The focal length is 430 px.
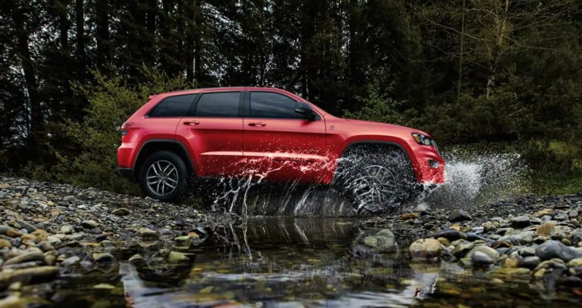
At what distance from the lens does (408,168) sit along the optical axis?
5852mm

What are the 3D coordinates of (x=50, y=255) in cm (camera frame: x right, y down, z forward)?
(-151, 64, 267)

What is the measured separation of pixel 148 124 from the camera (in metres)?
6.38

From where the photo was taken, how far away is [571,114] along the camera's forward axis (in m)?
9.02

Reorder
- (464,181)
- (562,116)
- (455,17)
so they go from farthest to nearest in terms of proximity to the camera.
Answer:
(455,17) > (562,116) > (464,181)

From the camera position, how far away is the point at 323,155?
5.96m

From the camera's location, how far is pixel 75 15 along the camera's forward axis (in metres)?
16.0

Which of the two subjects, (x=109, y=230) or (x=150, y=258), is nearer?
(x=150, y=258)

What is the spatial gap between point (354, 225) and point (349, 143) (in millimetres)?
1299

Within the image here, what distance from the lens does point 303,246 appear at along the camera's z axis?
362 cm

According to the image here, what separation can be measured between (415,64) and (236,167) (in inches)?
458

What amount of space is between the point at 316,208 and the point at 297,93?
10.9 meters

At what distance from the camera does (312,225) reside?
515 cm

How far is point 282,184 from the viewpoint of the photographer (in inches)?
242

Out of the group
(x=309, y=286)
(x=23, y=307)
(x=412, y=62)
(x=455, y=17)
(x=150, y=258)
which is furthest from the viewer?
(x=412, y=62)

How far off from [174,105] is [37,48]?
1200 centimetres

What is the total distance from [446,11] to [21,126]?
15.3 m

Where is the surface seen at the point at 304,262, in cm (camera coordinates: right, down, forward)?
(9, 76, 299)

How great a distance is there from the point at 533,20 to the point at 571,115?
4072 millimetres

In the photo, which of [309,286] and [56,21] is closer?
[309,286]

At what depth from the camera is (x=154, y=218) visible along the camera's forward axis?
16.3 ft

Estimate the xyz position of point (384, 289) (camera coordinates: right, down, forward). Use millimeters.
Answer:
(496, 718, 2262)
